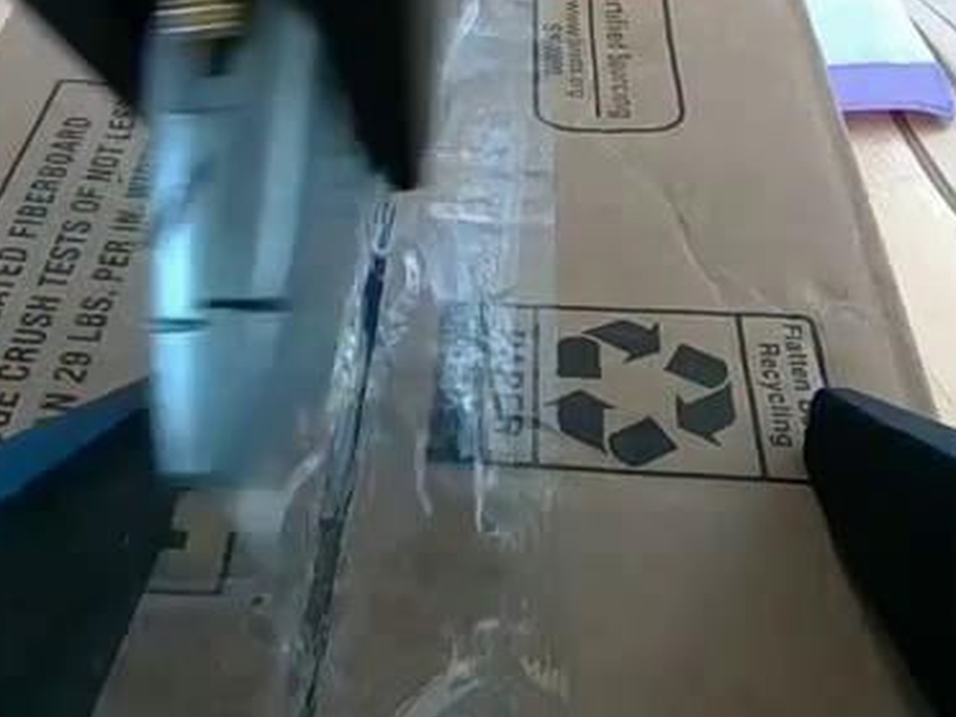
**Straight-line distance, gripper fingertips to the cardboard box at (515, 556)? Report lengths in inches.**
0.6 in.

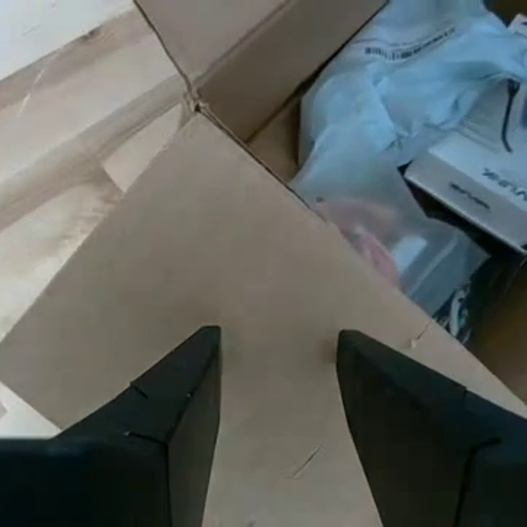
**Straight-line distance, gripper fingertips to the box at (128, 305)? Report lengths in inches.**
1.5 in.

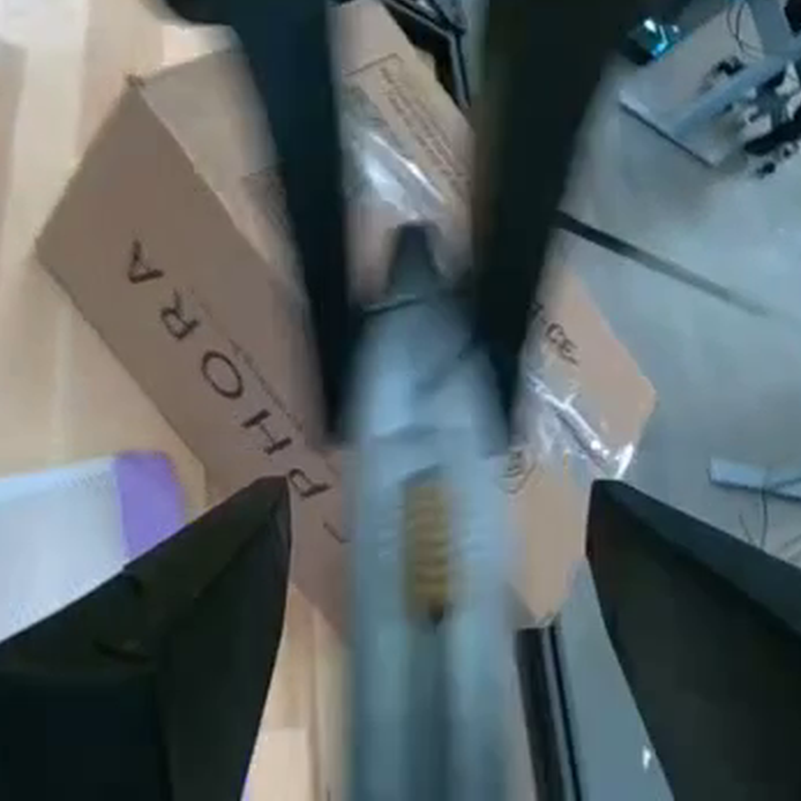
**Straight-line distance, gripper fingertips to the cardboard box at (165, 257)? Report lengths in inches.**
8.8 in.

